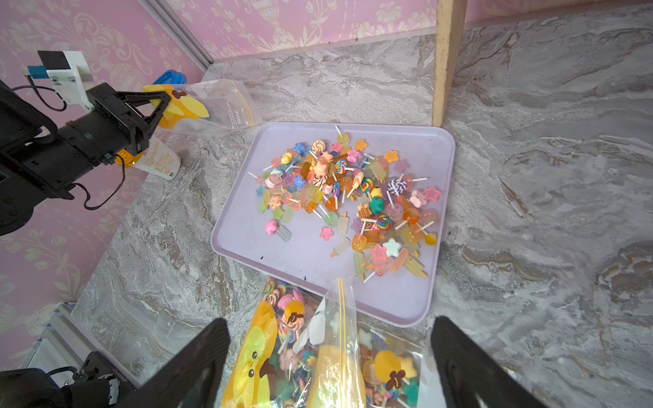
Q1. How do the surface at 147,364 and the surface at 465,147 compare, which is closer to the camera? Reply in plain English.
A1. The nearer one is the surface at 465,147.

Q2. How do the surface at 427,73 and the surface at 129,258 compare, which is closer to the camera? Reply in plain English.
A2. The nearer one is the surface at 427,73.

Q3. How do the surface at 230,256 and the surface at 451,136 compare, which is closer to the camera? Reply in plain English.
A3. The nearer one is the surface at 451,136.

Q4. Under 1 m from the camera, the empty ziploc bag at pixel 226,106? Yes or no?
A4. yes

